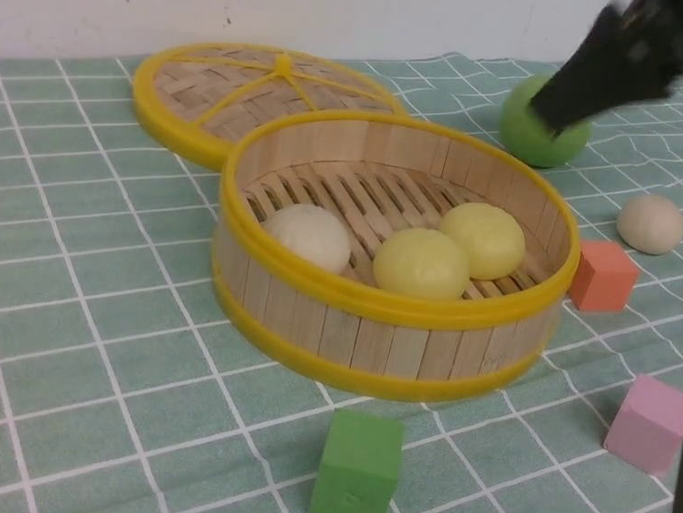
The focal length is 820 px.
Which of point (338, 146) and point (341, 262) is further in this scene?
point (338, 146)

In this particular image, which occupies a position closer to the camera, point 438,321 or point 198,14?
point 438,321

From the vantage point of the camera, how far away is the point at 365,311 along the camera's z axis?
41.3cm

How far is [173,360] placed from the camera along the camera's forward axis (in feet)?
1.446

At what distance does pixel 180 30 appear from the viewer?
29.92 inches

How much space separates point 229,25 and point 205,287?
36.7 cm

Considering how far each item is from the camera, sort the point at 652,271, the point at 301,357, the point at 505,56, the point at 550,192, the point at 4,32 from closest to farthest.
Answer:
the point at 301,357
the point at 550,192
the point at 652,271
the point at 4,32
the point at 505,56

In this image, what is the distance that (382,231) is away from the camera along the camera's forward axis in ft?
1.758

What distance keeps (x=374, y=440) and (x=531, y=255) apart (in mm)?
211

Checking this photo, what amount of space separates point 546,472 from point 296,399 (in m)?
0.136

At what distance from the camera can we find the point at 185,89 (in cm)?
66.3

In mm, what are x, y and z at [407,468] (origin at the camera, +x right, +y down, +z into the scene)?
(33, 106, 406)

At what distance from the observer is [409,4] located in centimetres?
85.1

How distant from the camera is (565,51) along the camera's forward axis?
0.993 metres

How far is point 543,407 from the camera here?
0.459 m

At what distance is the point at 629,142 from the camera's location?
834 millimetres

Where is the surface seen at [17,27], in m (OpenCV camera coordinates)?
(-0.260, -0.185, 0.701)

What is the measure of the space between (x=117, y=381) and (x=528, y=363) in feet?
0.748

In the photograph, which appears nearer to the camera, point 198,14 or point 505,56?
point 198,14

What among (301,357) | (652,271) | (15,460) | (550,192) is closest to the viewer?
(15,460)

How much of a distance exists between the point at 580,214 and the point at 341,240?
0.286 metres

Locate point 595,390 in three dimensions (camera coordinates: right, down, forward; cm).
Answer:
(15.2, 8.1, 47.9)

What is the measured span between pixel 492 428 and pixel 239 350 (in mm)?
144
